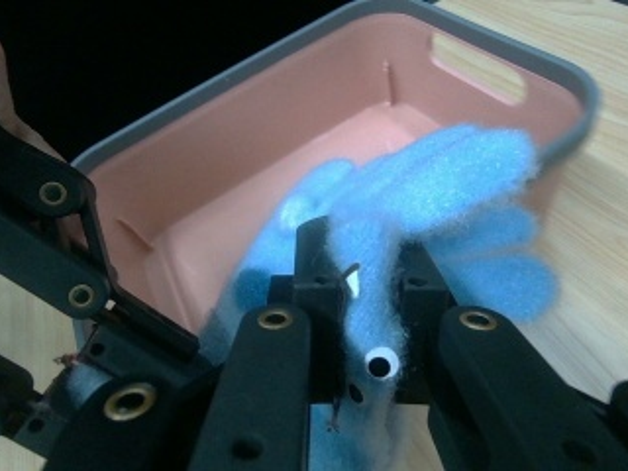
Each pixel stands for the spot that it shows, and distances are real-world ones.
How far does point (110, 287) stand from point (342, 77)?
27.8cm

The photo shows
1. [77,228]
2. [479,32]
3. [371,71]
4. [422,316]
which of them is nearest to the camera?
[422,316]

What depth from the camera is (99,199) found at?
0.291 meters

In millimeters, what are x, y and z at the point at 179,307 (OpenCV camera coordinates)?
(-91, 48, 287)

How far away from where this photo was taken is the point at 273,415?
0.166ft

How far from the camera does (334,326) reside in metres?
0.078

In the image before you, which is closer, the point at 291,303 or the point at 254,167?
the point at 291,303

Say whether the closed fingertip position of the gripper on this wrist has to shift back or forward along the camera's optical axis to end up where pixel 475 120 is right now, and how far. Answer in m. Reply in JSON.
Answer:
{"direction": "forward", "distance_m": 0.179}

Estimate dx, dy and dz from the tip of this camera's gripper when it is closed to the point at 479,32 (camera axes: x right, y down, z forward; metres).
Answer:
(0.089, -0.125, 0.135)

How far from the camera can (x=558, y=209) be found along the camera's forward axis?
26.4 cm

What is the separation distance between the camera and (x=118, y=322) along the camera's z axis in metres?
0.097

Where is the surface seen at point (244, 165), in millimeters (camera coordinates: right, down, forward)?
(-55, -55, 336)

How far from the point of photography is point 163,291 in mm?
299

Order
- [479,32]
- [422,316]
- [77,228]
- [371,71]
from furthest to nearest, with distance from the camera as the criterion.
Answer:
1. [371,71]
2. [479,32]
3. [77,228]
4. [422,316]

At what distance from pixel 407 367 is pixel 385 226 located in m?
0.031

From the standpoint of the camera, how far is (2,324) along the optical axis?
321mm

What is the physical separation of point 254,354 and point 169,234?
288 millimetres

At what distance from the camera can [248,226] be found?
1.034ft

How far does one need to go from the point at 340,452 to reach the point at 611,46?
0.392 meters

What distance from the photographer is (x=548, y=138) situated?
0.776ft

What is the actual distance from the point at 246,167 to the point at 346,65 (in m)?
0.110

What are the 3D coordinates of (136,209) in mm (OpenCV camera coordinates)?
(-130, -19, 311)

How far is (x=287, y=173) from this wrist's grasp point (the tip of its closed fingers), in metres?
0.235

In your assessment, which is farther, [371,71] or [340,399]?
[371,71]

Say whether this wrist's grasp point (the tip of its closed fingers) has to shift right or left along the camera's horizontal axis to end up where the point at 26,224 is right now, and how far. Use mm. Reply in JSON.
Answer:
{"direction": "left", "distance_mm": 68}

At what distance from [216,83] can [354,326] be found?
0.858 feet

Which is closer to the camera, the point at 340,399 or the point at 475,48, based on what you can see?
the point at 340,399
